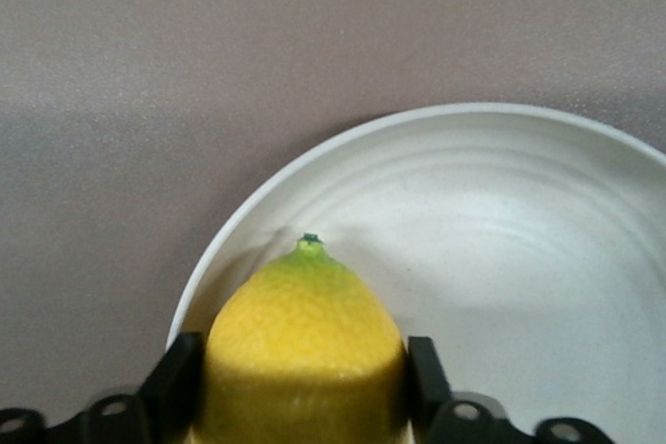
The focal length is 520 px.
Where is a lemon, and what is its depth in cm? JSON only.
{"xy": [302, 375], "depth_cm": 12.7}
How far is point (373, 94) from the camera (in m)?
0.179
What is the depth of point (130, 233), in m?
0.187
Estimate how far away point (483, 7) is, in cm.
17.5
